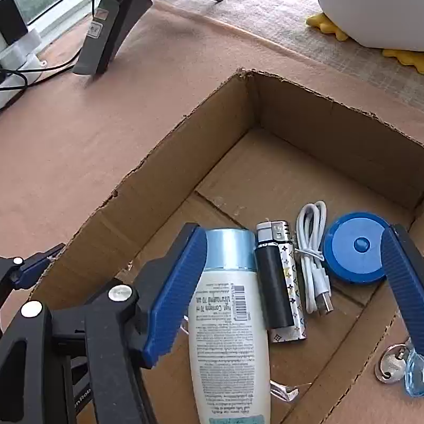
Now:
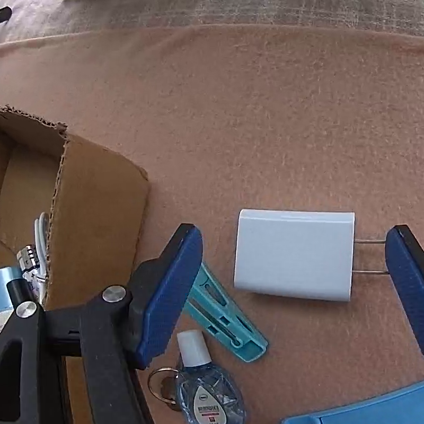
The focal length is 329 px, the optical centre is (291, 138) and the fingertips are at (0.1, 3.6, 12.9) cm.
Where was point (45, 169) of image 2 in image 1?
[295, 162]
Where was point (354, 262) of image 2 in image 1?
out of view
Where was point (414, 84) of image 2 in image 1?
out of view
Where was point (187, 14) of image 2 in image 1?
out of view
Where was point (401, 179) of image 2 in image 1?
out of view
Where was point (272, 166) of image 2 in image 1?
out of view
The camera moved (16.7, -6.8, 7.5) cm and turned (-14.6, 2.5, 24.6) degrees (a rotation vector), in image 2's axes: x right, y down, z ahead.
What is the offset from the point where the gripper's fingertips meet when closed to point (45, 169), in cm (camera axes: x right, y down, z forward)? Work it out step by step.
Same point in image 1: (295, 162)
Lens distortion: too large to triangulate
Depth ≈ 18.1 cm
Right of the camera ≈ -17.2 cm
Down from the camera ≈ 2.1 cm
From the fingertips = (right, down, depth) - fingertips = (-17.2, 2.1, 18.1) - (0.1, 3.6, 12.9) = (-17.3, -1.5, 5.2) cm
If I closed now, would that point be between the fingertips? no
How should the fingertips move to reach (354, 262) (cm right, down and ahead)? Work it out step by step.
Same point in image 1: out of view, so can't triangulate
Depth ≈ 13.7 cm
Right of the camera ≈ 2.8 cm
Down from the camera ≈ 5.5 cm
From the fingertips = (right, down, depth) - fingertips = (2.8, 5.5, 13.7) - (0.1, 3.6, 12.9) = (2.7, 1.9, 0.8) cm
If I closed now, would that point be between the fingertips? no
